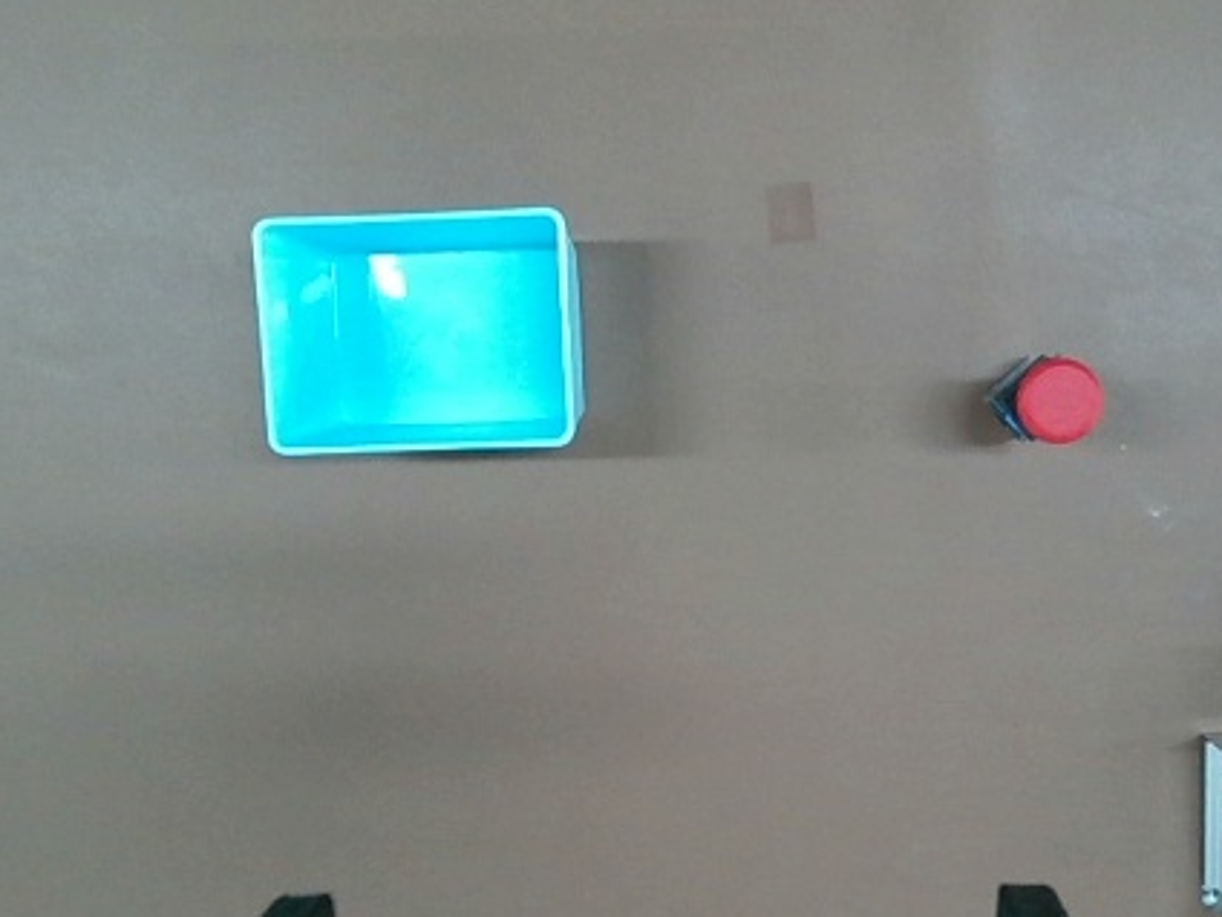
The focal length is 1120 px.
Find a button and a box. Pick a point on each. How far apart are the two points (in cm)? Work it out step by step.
Button: at (1053, 399), depth ≈ 50.2 cm
Box: at (419, 333), depth ≈ 57.8 cm
Difference across the image ≈ 31.0 cm
Depth difference = 57.8 - 50.2 = 7.6 cm
Straight-line distance = √(difference across the image² + depth difference²) = √(31.0² + 7.6²) = 31.9 cm
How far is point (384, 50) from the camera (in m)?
0.564
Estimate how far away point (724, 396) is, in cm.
58.1
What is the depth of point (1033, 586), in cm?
58.9
